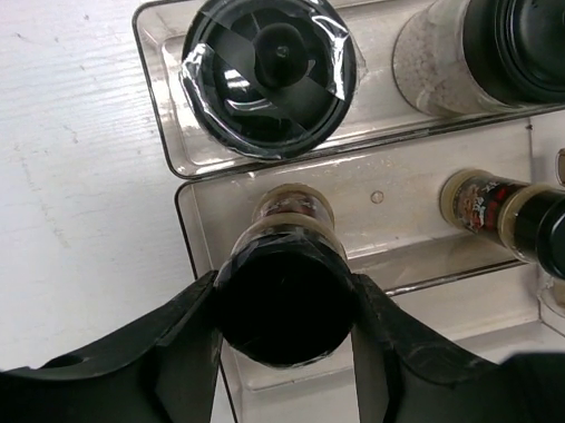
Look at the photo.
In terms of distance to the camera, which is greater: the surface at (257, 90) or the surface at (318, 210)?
the surface at (318, 210)
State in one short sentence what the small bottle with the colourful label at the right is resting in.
It is resting in a clear plastic bin.
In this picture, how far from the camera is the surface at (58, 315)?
about 27.6 centimetres
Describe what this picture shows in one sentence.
A black gripper holds a black-capped bottle over clear plastic bins that contain other black-lidded containers, on a whitish surface.
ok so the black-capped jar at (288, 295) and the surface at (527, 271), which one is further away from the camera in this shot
the surface at (527, 271)
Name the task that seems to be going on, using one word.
Organizing
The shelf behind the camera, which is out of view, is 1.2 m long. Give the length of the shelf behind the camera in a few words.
1.2 m
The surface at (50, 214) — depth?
about 26.6 centimetres
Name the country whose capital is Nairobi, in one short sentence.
Nairobi is the capital of Kenya.
